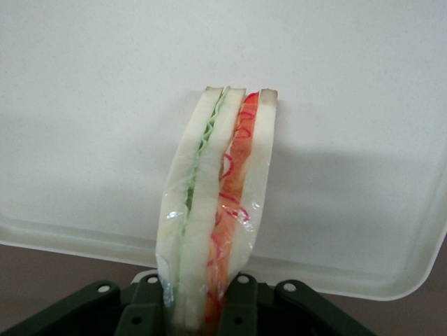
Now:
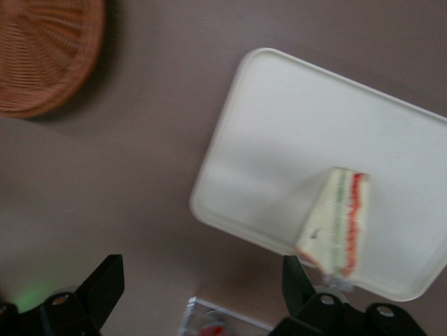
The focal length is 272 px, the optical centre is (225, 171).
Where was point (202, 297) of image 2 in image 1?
out of view
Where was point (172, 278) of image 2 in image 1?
out of view
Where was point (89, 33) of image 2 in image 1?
out of view
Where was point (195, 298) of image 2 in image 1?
out of view
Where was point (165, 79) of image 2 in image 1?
out of view
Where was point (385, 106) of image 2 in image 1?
out of view
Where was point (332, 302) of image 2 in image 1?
on the gripper
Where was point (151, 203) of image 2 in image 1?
out of view
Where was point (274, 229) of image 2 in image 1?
[131, 228]
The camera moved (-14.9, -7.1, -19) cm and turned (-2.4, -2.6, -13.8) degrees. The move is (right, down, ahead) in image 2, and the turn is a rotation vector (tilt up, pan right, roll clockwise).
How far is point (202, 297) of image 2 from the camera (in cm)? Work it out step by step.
Same point in image 1: out of view, so can't triangulate
Depth: about 47.7 cm
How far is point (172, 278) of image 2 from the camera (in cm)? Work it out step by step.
Same point in image 1: out of view, so can't triangulate
Depth: about 47.6 cm
